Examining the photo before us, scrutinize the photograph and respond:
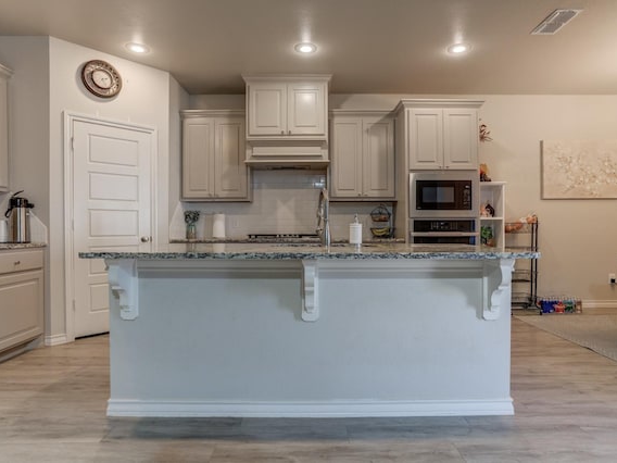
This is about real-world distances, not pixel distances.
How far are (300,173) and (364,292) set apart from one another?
112 inches

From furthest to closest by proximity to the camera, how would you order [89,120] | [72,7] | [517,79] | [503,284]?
[517,79]
[89,120]
[72,7]
[503,284]

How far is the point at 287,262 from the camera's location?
6.42 feet

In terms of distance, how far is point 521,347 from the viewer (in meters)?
3.17

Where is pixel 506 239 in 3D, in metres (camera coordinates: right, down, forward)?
(2.50, 0.10, 4.66)

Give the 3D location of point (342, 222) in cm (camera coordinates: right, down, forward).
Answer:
(43, -12, 465)

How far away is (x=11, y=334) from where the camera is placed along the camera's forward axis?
286 centimetres

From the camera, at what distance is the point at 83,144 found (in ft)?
11.2

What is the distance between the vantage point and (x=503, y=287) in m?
1.88

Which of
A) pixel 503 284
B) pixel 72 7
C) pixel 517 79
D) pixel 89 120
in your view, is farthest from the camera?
pixel 517 79

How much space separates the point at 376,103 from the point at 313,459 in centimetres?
408

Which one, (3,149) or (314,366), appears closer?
(314,366)

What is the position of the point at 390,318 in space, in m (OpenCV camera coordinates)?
(0.44, 0.47, 1.99)

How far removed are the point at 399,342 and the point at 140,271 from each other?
1438 mm

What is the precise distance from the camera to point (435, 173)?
4.03 meters

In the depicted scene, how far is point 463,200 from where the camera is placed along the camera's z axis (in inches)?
159

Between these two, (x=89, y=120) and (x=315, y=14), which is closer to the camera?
(x=315, y=14)

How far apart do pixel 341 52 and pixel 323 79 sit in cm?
51

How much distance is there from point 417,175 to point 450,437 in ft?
9.10

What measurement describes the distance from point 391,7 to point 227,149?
2.30 metres

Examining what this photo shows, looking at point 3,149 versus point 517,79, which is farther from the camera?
point 517,79

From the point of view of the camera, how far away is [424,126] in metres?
4.05

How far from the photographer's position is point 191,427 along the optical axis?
6.22ft
